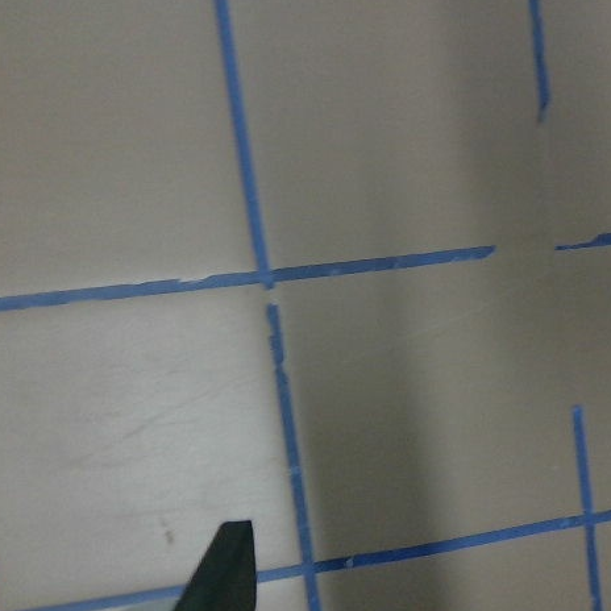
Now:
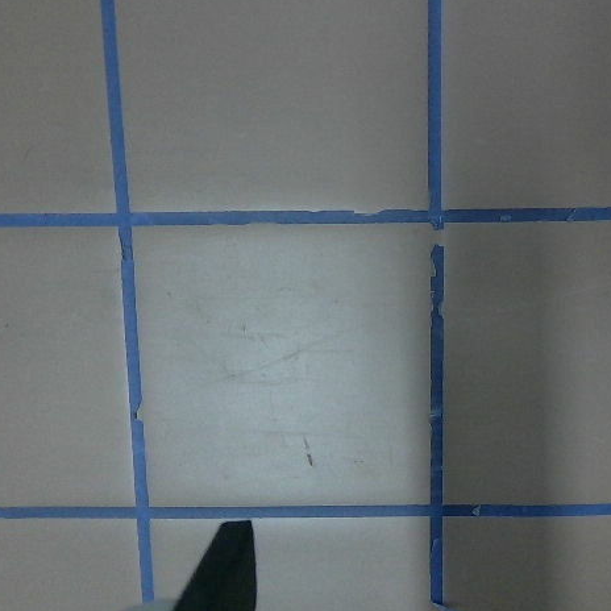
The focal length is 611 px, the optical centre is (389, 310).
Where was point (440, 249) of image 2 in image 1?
[274, 308]
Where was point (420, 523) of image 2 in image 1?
[294, 584]
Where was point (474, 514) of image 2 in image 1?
[348, 566]
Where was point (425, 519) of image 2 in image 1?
[299, 579]
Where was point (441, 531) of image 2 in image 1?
[317, 589]
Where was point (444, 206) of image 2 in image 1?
[271, 265]
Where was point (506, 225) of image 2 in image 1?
[336, 278]
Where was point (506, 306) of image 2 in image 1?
[347, 356]
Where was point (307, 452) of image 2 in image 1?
[165, 530]
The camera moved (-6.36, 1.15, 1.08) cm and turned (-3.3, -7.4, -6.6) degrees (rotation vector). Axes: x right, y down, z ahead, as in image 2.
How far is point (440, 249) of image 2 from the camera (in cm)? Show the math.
Match in image 1: (274, 308)
Lens distortion: small
Corrected for the turn = (274, 308) rotated by (3.3, 7.4, 6.6) degrees = (357, 265)
Shift in x = 357 − 440 = -83 px
Pixels from centre = 357 − 389 = -32 px
Depth = (focal length × move right − pixels from centre × move ahead) / shift = (611 × (-6.36) − (-32) × 1.08) / (-83) = (-3885.96 − (-34.56)) / (-83) = -3851.4 / (-83) = 46.4 cm
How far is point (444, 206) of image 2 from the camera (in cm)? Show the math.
Match in image 1: (271, 265)
Lens distortion: small
Corrected for the turn = (271, 265) rotated by (3.3, 7.4, 6.6) degrees = (359, 222)
Shift in x = 359 − 444 = -85 px
Pixels from centre = 359 − 389 = -30 px
Depth = (focal length × move right − pixels from centre × move ahead) / shift = (611 × (-6.36) − (-30) × 1.08) / (-85) = (-3885.96 − (-32.4)) / (-85) = -3853.56 / (-85) = 45.3 cm
